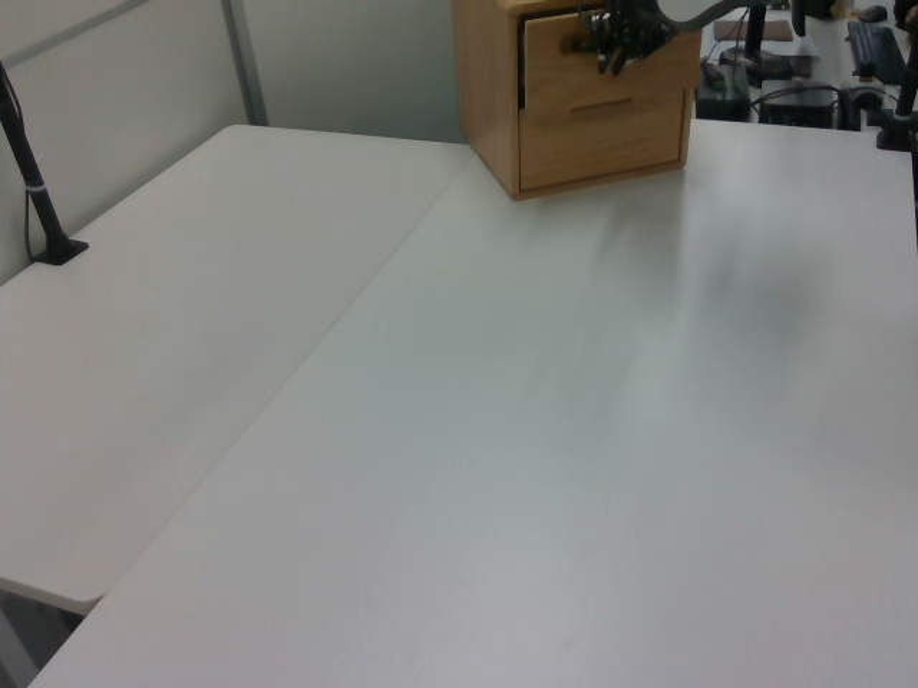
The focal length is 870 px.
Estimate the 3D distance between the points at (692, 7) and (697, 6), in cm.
0.7
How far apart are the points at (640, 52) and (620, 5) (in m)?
0.106
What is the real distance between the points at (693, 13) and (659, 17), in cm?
19.5
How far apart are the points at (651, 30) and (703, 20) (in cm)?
24.1
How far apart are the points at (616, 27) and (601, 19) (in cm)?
2.6
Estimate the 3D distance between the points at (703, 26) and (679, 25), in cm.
3.2
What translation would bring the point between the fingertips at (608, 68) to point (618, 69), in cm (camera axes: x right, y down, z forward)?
1.4, 0.6, -1.1
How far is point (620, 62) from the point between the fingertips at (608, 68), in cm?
2.3
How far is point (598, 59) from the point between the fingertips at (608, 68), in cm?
2.9
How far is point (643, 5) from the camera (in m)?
1.248
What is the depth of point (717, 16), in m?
1.082
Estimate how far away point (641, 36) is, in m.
1.322
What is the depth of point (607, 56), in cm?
137.3
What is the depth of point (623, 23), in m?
1.308
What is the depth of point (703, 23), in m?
1.097
